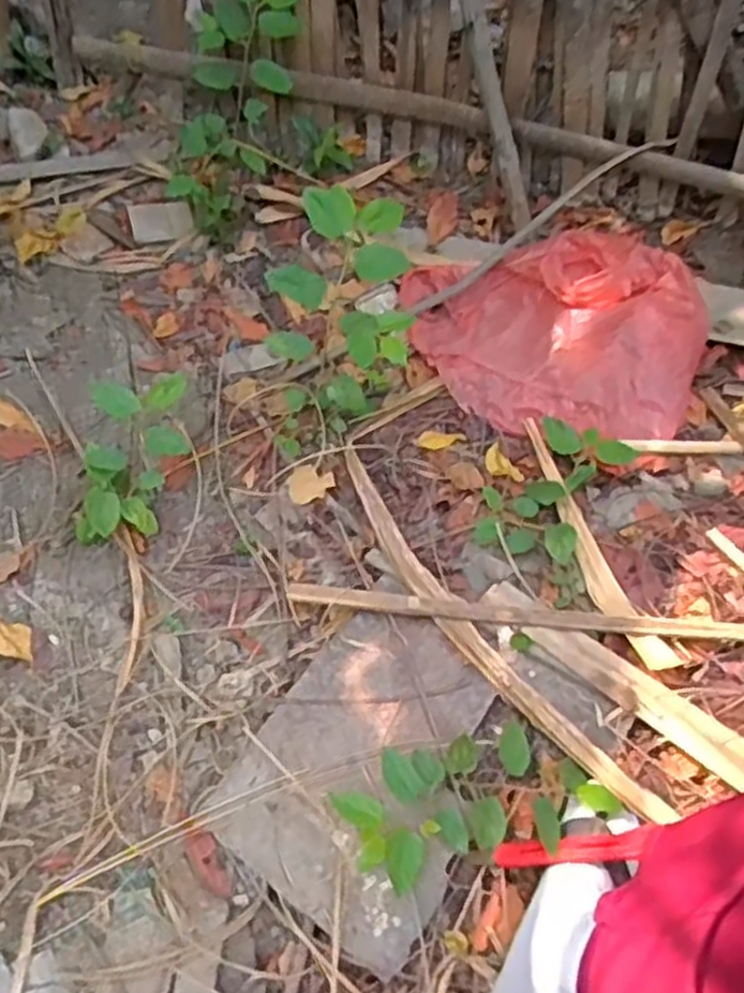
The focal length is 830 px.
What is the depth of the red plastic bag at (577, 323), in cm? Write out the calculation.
Edges: (408, 335), (707, 335)
True size ~ 38.7 cm
Size in pixels = 707 - 408 = 299 px
Distance = focal length * true size / size in pixels = 830 * 38.7 / 299 = 107.4 cm
